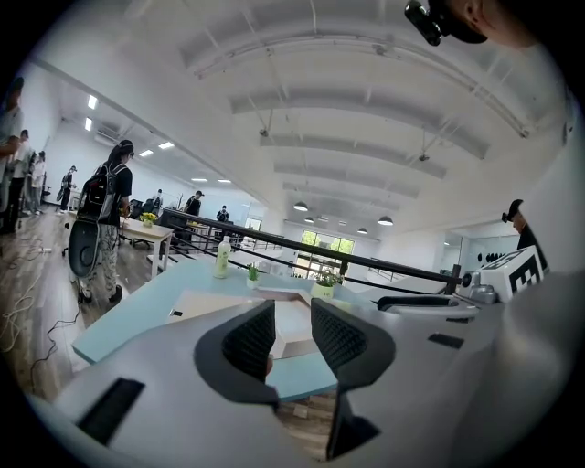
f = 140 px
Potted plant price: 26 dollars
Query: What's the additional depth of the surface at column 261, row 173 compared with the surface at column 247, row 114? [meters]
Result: 2.05 meters
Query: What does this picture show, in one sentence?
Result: It shows a gripper's view over a light blue table with a bottle and small plants, in a bright white hall where several people are standing.
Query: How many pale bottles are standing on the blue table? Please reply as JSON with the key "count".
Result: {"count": 1}
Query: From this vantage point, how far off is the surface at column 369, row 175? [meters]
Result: 4.34 meters
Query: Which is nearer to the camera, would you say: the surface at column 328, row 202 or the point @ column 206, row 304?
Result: the point @ column 206, row 304
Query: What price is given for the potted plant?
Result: 26 dollars
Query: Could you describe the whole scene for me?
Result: A gripper with dark ridged jaws reaches over a light blue table that holds a pale bottle, small potted plants and a light-coloured box-like object. Behind it is a large white room with a curved, beamed ceiling and hanging lamps. Several people in dark clothing stand around on the left, near other tables, with cables lying on the wooden floor.
